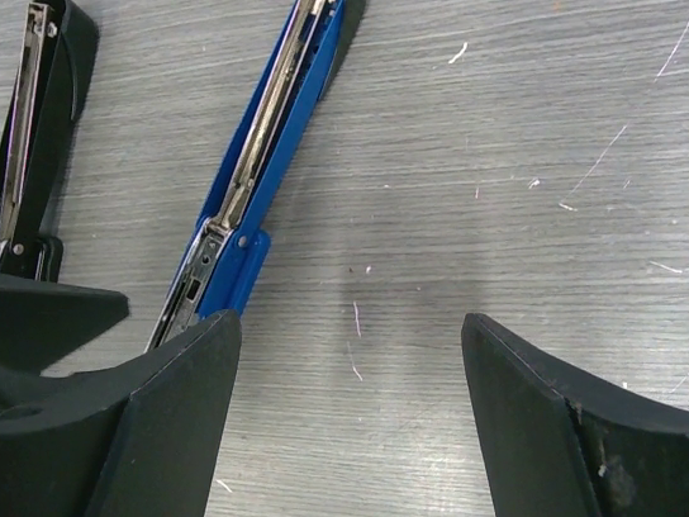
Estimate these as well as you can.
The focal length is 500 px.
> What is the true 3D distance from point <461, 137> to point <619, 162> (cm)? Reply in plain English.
Point <461, 137> and point <619, 162> are 7.0 centimetres apart.
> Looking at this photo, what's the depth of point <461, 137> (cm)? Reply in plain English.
Looking through the camera, point <461, 137> is about 23.5 centimetres away.
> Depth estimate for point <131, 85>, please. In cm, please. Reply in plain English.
The depth of point <131, 85> is 28.9 centimetres.
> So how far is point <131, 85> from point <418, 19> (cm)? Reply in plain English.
The estimated distance from point <418, 19> to point <131, 85> is 16.7 centimetres.
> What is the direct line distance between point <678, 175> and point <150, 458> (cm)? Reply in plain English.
The segment joining point <678, 175> and point <150, 458> has a length of 22.6 centimetres.
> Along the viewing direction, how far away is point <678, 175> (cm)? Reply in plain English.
The z-distance from the camera to point <678, 175> is 20.9 centimetres.
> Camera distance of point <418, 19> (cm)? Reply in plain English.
In camera coordinates, point <418, 19> has a depth of 24.4 centimetres.
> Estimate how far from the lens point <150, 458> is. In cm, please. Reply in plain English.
The image puts point <150, 458> at a depth of 8.8 centimetres.
